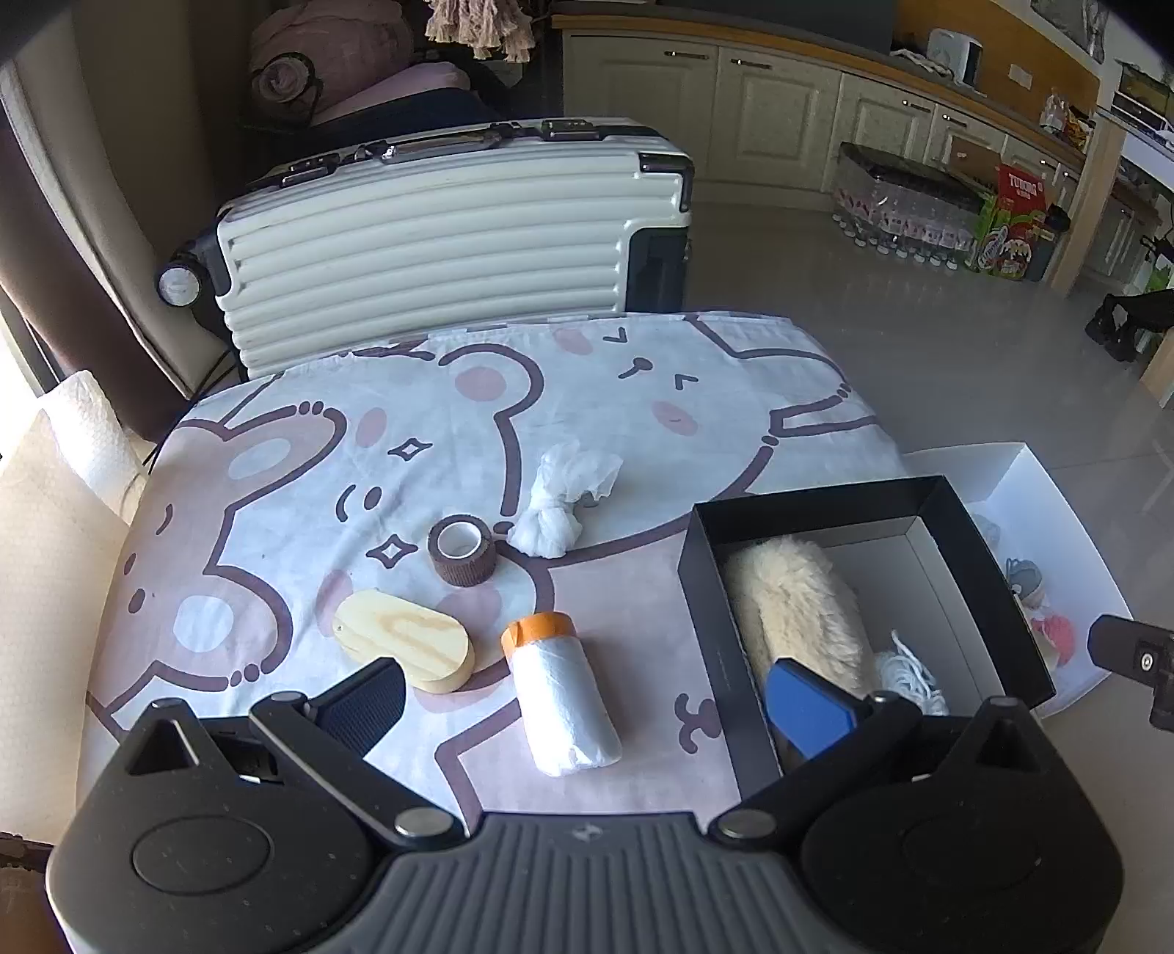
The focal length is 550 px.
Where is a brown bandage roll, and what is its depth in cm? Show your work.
Position in the image: (462, 551)
Endpoints: (450, 516), (473, 585)
Size in pixels = sqrt((473 - 450)^2 + (585 - 516)^2) = 73 px
Physical size: about 5.0 cm
Distance from the camera = focal length * physical size / size in pixels = 550 * 5.0 / 73 = 37.7 cm
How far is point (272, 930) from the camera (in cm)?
3.8
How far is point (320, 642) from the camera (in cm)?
33.4
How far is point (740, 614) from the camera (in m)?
0.283
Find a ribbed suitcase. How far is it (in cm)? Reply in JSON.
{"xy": [552, 216], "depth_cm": 45.1}
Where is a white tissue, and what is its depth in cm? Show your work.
Position in the image: (548, 528)
Endpoints: (540, 556), (585, 452)
Size in pixels = sqrt((585 - 540)^2 + (556 - 452)^2) = 113 px
Physical size: about 7.6 cm
Distance from the camera = focal length * physical size / size in pixels = 550 * 7.6 / 113 = 37.0 cm
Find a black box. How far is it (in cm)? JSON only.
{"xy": [907, 544], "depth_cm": 38.1}
